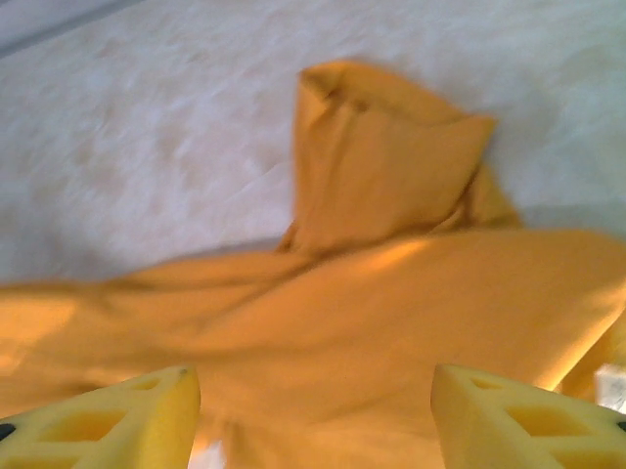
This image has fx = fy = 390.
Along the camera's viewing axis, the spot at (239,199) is 34.6 centimeters out.
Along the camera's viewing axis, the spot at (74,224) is 42.6 centimeters out.
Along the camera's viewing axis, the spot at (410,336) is 21.8 centimeters out.
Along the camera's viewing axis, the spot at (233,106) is 37.6 centimeters out.
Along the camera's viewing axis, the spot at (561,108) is 26.0 centimeters out.
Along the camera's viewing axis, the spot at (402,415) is 20.8 centimeters out.
